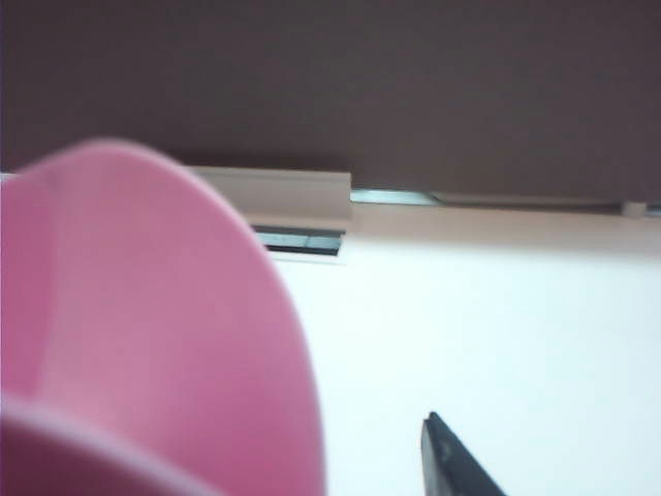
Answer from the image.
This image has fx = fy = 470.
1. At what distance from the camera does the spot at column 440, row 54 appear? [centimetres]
Looks like 48.2 cm.
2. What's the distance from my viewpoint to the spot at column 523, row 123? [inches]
20.0 in, roughly.
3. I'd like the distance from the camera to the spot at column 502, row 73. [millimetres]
Its depth is about 484 mm.
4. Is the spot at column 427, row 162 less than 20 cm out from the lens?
no
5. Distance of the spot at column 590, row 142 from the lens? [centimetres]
Close to 51.0 cm.
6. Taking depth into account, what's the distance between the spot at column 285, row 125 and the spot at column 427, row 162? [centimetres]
About 17.0 cm, straight-line.
